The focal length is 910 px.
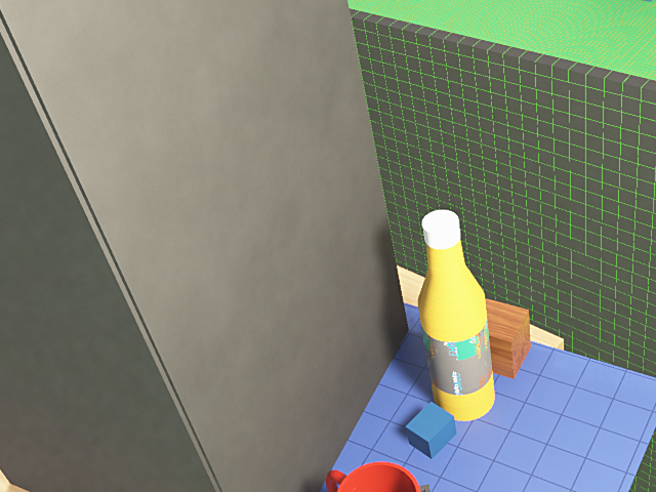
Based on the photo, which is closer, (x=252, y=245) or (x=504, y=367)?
(x=252, y=245)

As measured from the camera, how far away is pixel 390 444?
0.880m

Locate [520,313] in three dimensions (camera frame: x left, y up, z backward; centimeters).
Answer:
(-19.0, -6.6, -89.9)

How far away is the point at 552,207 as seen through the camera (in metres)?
1.290

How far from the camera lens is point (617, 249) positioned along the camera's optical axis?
1.255m

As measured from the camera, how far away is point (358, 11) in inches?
52.64

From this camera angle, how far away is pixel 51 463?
2.713 feet

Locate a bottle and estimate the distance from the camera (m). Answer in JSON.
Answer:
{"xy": [454, 324], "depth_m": 0.795}

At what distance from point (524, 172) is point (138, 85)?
852 mm

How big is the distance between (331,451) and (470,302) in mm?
202

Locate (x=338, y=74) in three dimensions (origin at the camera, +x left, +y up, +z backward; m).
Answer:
(-0.009, 0.140, -0.740)

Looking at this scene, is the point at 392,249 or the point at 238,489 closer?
the point at 238,489

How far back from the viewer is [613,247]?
49.52 inches

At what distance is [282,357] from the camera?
742mm

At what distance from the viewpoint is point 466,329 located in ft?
2.630

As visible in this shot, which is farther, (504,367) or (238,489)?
(504,367)

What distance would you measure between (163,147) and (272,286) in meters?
0.185

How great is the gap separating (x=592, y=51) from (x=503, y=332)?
6.743 ft

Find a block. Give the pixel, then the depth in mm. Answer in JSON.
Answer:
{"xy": [431, 429], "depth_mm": 851}
